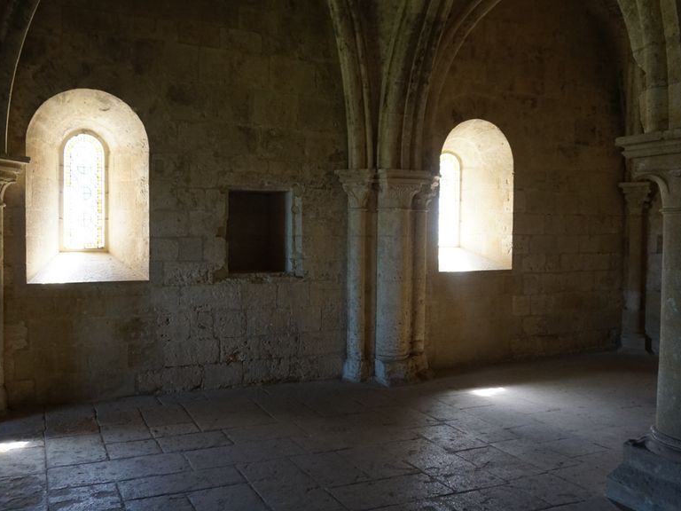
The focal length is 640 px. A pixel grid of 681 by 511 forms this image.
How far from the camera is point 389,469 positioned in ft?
14.5

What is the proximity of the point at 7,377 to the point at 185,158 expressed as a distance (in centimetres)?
258

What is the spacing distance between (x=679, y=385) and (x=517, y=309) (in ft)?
14.6

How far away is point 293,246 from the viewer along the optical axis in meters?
6.90

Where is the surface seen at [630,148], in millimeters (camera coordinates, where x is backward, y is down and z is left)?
(-3954, -643, -1743)

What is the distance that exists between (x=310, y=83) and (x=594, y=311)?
198 inches

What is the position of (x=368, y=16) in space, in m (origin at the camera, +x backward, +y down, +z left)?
(-6.66, -2.48, -0.29)

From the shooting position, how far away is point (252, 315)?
661cm

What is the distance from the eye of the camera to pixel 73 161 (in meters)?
6.49

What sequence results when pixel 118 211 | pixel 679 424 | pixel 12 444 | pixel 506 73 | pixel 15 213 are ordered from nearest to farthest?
1. pixel 679 424
2. pixel 12 444
3. pixel 15 213
4. pixel 118 211
5. pixel 506 73

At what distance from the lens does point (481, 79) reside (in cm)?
776

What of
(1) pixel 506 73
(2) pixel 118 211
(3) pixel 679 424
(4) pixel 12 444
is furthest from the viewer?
(1) pixel 506 73

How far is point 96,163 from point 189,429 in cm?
311

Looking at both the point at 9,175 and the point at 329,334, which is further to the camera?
the point at 329,334

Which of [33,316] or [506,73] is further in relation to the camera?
[506,73]

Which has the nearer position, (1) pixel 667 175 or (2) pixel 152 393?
(1) pixel 667 175

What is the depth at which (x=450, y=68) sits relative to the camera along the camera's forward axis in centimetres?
751

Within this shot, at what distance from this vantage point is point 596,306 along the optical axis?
8933 millimetres

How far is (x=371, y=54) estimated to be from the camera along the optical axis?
6748mm

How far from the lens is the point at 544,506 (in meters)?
3.90

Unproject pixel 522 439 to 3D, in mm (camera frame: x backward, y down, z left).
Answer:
(-5149, 1455, -1437)

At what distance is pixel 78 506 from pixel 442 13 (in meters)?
5.41

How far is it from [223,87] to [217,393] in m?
3.06
